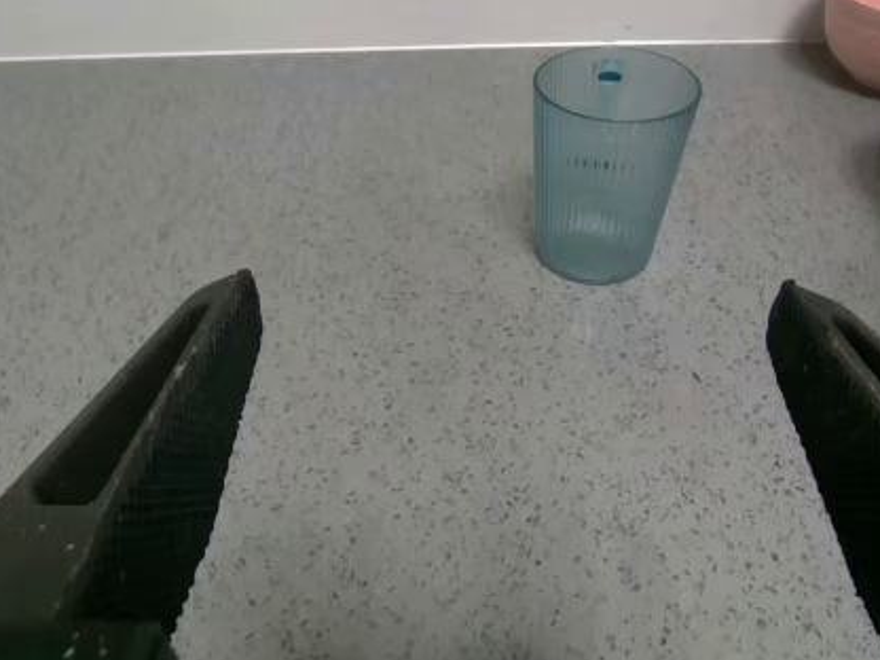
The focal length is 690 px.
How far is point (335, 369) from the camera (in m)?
0.358
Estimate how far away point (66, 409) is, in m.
0.343
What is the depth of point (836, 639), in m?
0.254
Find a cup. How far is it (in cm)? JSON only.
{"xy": [612, 161], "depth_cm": 33.4}
